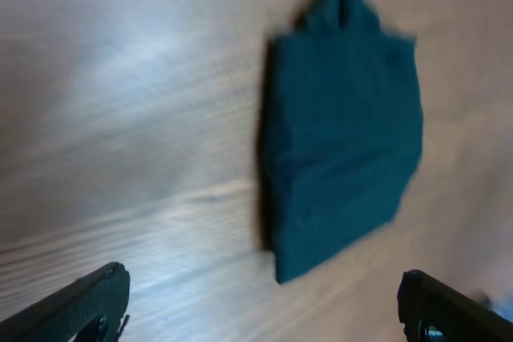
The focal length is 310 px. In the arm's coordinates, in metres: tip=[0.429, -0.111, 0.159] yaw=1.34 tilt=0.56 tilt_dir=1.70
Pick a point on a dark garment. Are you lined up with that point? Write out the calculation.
Dark garment: at (343, 119)
Going straight down, the gripper lands at: (151, 161)
Offset right in the picture ≈ 0.156 m
Offset up in the picture ≈ 0.027 m
Picture right, in the arm's axes = (cos(yaw), sin(yaw)) = (cos(1.34), sin(1.34)) = (0.229, 0.973)
Picture up, in the arm's axes = (-sin(yaw), cos(yaw)) = (-0.973, 0.229)
Move = offset right × picture right + offset up × picture up = 0.156 × (0.229, 0.973) + 0.027 × (-0.973, 0.229) = (0.009, 0.158) m
Goal = tip + move = (0.429, -0.111) + (0.009, 0.158) = (0.438, 0.047) m
Distance to move = √(0.009² + 0.158²) = 0.158 m
Lined up (within 0.02 m)? 0.158 ≥ 0.02, so no
